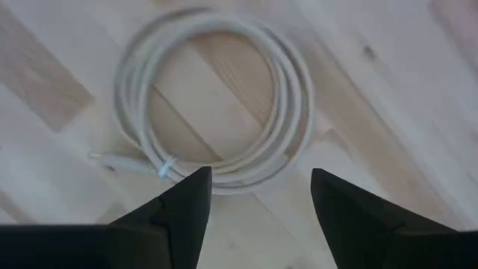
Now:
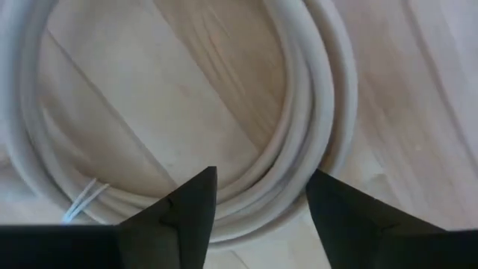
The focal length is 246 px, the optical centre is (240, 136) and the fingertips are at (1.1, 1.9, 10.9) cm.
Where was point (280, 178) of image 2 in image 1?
[273, 141]
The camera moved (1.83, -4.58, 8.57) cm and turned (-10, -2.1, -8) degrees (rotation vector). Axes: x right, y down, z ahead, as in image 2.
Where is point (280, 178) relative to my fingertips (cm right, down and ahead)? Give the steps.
In image 1: (273, 141)
Lens distortion: small
Without the rotation = (273, 141) rotated by (10, 2.1, 8) degrees = (285, 103)
Shift in y = 103 - 178 = -75 px
Pixels from centre = 103 - 136 = -33 px
Depth = (focal length * move down - pixels from centre * move ahead) / shift = (246 * (-4.58) - (-33) * 8.57) / (-75) = (-1126.68 - (-282.81)) / (-75) = -843.87 / (-75) = 11.3 cm
Right of the camera = (x - centre x) * depth / focal length = (280 - 240) * 11.3 / 246 = 1.8 cm
Down from the camera = (y - centre y) * depth / focal length = (178 - 136) * 11.3 / 246 = 1.9 cm
From the fingertips = (right, down, depth) - fingertips = (1.8, 1.9, 11.3) - (1.1, 1.9, 10.9) = (0.7, 0.0, 0.4) cm
Between the fingers? yes
